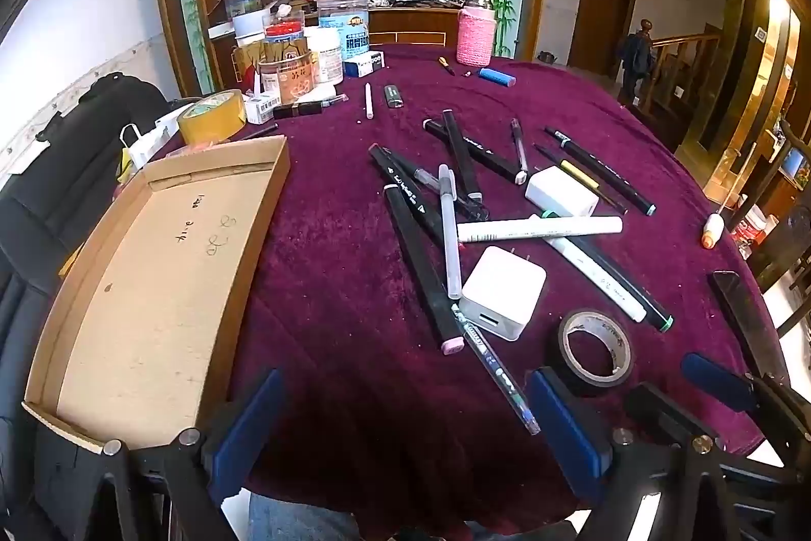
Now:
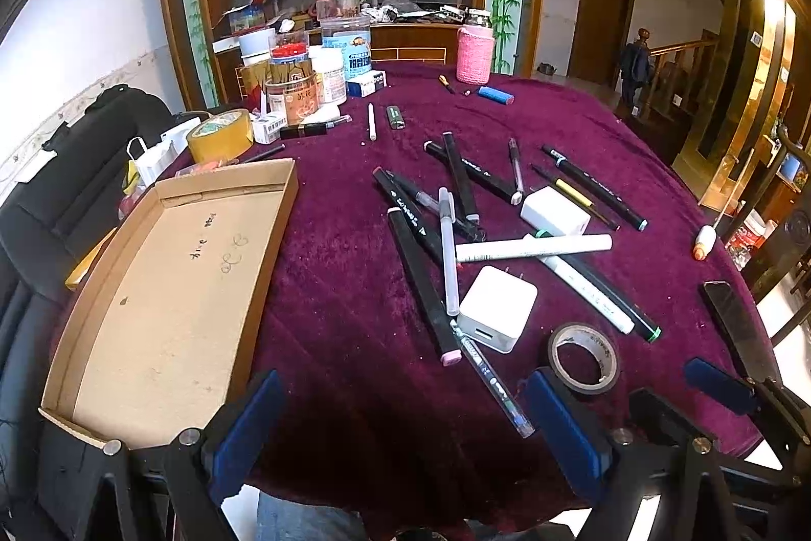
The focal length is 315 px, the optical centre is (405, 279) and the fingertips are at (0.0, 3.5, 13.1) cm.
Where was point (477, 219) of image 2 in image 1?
[480, 197]
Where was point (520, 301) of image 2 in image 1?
[527, 284]
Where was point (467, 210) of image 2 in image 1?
[468, 188]
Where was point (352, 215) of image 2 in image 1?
[346, 194]
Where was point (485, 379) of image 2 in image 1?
[490, 369]
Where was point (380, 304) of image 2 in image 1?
[374, 287]
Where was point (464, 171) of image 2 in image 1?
[465, 149]
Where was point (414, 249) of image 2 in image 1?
[413, 228]
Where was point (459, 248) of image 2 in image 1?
[461, 227]
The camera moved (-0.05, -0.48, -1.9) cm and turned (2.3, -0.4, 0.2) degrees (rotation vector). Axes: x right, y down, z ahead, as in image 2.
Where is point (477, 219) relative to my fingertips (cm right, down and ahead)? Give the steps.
Same point in image 1: (480, 197)
Lens distortion: small
With the camera's turn undone = (480, 197) rotated by (-2.3, 0.4, -0.2) degrees = (481, 210)
Disparity in y = 210 - 219 = -9 px, too small to triangulate
Depth ≈ 28.2 cm
Right of the camera ≈ 6.7 cm
Down from the camera ≈ -5.6 cm
From the fingertips = (right, down, depth) - fingertips = (6.7, -5.6, 28.2) - (0.0, 3.5, 13.1) = (6.7, -9.1, 15.1) cm
Between the fingers? no
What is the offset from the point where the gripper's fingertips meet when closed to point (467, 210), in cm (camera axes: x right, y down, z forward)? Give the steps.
Same point in image 1: (468, 188)
Lens distortion: small
With the camera's turn undone = (468, 188) rotated by (-2.3, 0.4, -0.2) degrees = (469, 201)
Disparity in y = 201 - 210 = -9 px, too small to triangulate
Depth ≈ 28.7 cm
Right of the camera ≈ 5.8 cm
Down from the camera ≈ -6.5 cm
From the fingertips = (right, down, depth) - fingertips = (5.8, -6.5, 28.7) - (0.0, 3.5, 13.1) = (5.8, -10.0, 15.6) cm
Between the fingers? no
